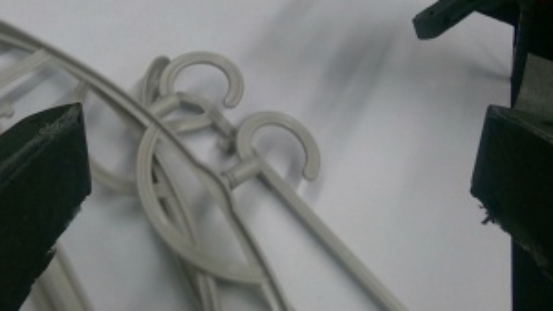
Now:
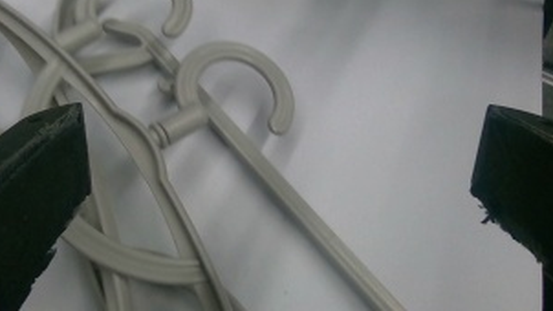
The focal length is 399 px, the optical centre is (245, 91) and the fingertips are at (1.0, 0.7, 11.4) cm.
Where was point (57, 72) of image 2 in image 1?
[155, 133]
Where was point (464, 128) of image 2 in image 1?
[449, 177]
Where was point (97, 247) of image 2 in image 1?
[194, 256]
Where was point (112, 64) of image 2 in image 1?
[184, 127]
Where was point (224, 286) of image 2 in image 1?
[281, 286]
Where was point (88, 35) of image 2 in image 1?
[170, 106]
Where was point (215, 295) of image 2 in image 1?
[276, 292]
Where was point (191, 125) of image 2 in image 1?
[250, 172]
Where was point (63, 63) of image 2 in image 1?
[158, 126]
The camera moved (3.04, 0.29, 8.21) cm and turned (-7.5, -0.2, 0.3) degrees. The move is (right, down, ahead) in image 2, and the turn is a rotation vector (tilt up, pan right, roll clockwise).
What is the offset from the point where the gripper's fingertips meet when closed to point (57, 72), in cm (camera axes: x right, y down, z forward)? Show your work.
Match in image 1: (155, 133)
Lens distortion: small
Corrected for the turn = (155, 133) rotated by (7.5, 0.2, -0.3) degrees = (157, 81)
Disparity in x = 157 - 57 = 100 px
Pixels from centre = 157 - 245 = -88 px
Depth = (focal length × move right - pixels from centre × move ahead) / disparity = (399 × 3.04 - (-88) × 8.21) / 100 = (1212.96 - (-722.48)) / 100 = 1935.44 / 100 = 19.4 cm
Right of the camera = (x - centre x) × depth / focal length = (57 - 245) × 19.4 / 399 = -9.1 cm
Down from the camera = (y - centre y) × depth / focal length = (72 - 91) × 19.4 / 399 = -0.9 cm
From the fingertips = (right, down, depth) - fingertips = (-9.1, -0.9, 19.4) - (1.0, 0.7, 11.4) = (-10.1, -1.6, 8.0) cm
Is that point where the fingertips would close? no
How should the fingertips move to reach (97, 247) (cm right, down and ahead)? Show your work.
Match in image 1: (194, 256)
Lens distortion: small
Corrected for the turn = (194, 256) rotated by (7.5, 0.2, -0.3) degrees = (198, 198)
Disparity in x = 198 - 97 = 101 px
Pixels from centre = 198 - 245 = -47 px
Depth = (focal length × move right - pixels from centre × move ahead) / disparity = (399 × 3.04 - (-47) × 8.21) / 101 = (1212.96 - (-385.87)) / 101 = 1598.83 / 101 = 15.8 cm
Right of the camera = (x - centre x) × depth / focal length = (97 - 245) × 15.8 / 399 = -5.9 cm
Down from the camera = (y - centre y) × depth / focal length = (247 - 91) × 15.8 / 399 = 6.2 cm
From the fingertips = (right, down, depth) - fingertips = (-5.9, 6.2, 15.8) - (1.0, 0.7, 11.4) = (-6.9, 5.5, 4.4) cm
Is that point where the fingertips would close? no
